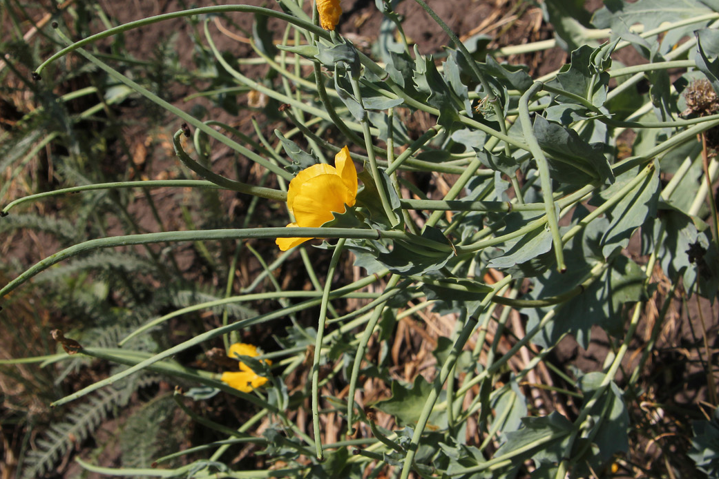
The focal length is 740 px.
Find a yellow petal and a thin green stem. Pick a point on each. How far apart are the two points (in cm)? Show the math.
Yellow petal: at (347, 174), depth ≈ 43.7 cm
Thin green stem: at (318, 348), depth ≈ 44.8 cm
Difference in the image plane ≈ 10.6 cm
Depth difference = 44.8 - 43.7 = 1.1 cm
Distance = √(difference in the image plane² + depth difference²) = √(10.6² + 1.1²) = 10.7 cm
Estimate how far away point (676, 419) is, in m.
0.768
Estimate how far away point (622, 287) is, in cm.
62.0
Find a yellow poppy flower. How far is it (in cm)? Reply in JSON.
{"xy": [320, 194], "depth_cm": 43.0}
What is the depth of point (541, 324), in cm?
62.5
